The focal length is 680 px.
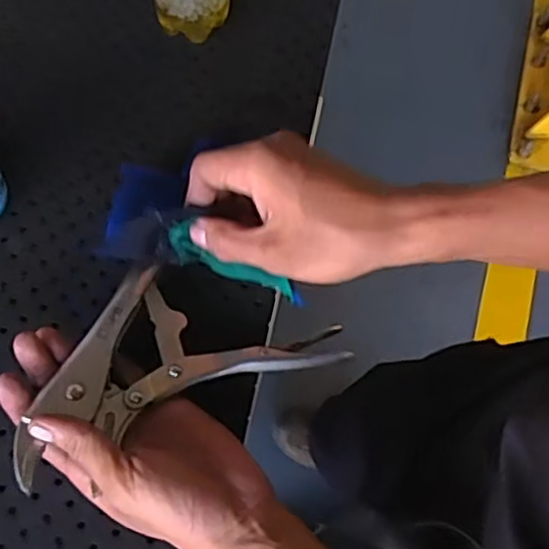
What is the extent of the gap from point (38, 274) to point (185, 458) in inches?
7.08

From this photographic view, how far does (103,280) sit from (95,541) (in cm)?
17.6

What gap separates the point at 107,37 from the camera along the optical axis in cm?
57.1

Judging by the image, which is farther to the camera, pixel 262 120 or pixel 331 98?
pixel 331 98

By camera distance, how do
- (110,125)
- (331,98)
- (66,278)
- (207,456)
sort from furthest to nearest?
(331,98), (110,125), (66,278), (207,456)

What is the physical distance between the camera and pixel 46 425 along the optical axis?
37.8 centimetres

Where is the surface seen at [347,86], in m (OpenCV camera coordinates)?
(0.239, -0.631, 2.361)

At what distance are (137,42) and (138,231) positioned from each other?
0.197 meters

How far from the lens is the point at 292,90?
21.98 inches

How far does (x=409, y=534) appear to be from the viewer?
0.418m

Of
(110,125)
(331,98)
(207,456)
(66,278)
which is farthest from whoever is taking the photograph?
(331,98)

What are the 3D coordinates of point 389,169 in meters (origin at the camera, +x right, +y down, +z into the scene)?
(0.412, -0.378, 2.552)

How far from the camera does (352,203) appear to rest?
39.7 cm

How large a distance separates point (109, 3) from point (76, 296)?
0.271m

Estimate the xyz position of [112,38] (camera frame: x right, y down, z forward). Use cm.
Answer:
(-13.6, -19.7, 57.2)

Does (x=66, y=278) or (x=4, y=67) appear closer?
(x=66, y=278)

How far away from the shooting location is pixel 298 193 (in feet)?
1.301

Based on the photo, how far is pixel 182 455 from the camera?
1.292 feet

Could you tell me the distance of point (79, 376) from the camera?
1.357ft

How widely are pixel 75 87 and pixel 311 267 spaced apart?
0.270 meters

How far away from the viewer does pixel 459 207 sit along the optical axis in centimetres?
39.7

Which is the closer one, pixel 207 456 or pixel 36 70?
pixel 207 456

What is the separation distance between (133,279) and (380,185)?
171 millimetres
